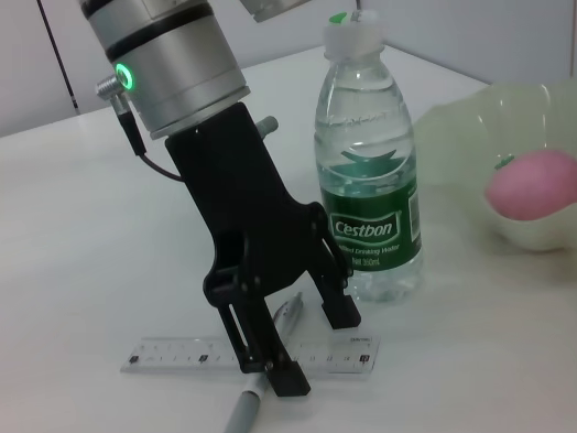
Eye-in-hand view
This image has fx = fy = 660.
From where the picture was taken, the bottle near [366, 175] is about 38.1cm away.
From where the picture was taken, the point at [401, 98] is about 38.3cm away.
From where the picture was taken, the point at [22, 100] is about 84.9cm away.
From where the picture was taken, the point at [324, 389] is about 37.6cm away.
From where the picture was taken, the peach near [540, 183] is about 42.6cm away.
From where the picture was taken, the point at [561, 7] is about 58.6cm away.
